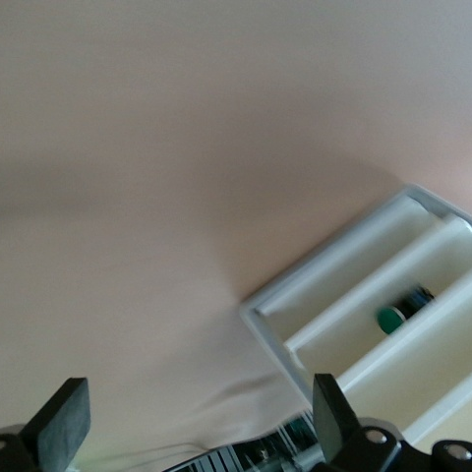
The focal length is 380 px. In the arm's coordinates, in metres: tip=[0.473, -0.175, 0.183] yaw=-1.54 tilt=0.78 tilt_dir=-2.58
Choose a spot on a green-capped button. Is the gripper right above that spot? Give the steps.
Green-capped button: at (395, 317)
Where the gripper would land: (98, 172)
Offset right in the picture ≈ 0.288 m
Offset up in the picture ≈ -0.241 m
Picture right, in the arm's axes = (cos(yaw), sin(yaw)) = (cos(-1.54), sin(-1.54)) = (0.031, -1.000)
Picture up, in the arm's axes = (-sin(yaw), cos(yaw)) = (1.000, 0.031)
Move = offset right × picture right + offset up × picture up = 0.288 × (0.031, -1.000) + (-0.241) × (1.000, 0.031) = (-0.232, -0.295) m
Goal = tip + move = (0.473, -0.175) + (-0.232, -0.295) = (0.241, -0.470) m
Distance to move = √((-0.232)² + (-0.295)²) = 0.375 m
Lined up (within 0.02 m)? 0.375 ≥ 0.02, so no
